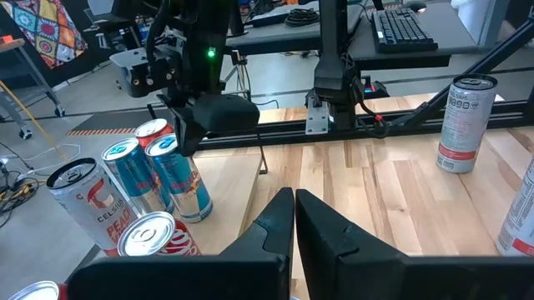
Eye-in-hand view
### If you ran a tape measure from the lens to each object, which of the red cola can at pixel (156, 236) or the blue Red Bull can at pixel (175, 167) would give the smaller reading?
A. the blue Red Bull can
B. the red cola can
B. the red cola can

### For a person standing where the camera is and facing the same way, which hand, right or left, is nearer to the red cola can at pixel (156, 236)?
A. right
B. left
B. left

